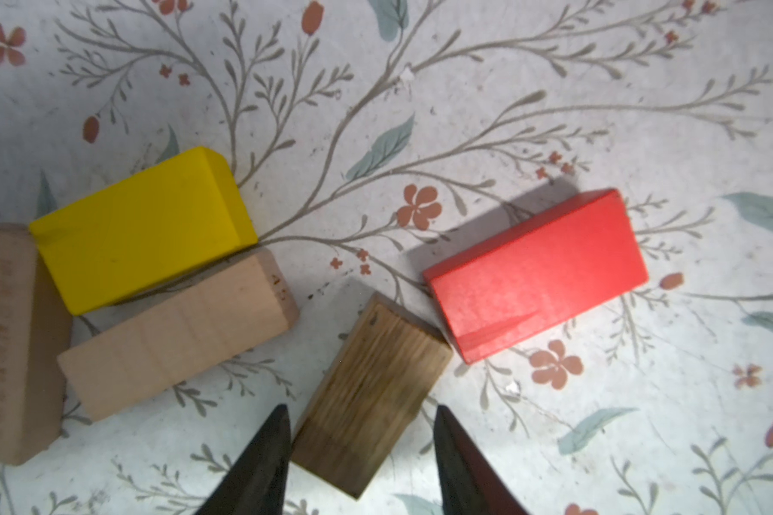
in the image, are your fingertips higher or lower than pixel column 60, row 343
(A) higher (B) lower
B
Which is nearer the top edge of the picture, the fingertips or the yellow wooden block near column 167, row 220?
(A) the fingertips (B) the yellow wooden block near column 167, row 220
B
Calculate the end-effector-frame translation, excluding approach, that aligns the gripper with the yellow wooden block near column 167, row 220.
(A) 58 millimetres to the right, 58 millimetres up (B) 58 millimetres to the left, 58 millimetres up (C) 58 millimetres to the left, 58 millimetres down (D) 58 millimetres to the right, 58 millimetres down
B
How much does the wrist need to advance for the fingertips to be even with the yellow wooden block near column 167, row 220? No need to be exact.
20 millimetres
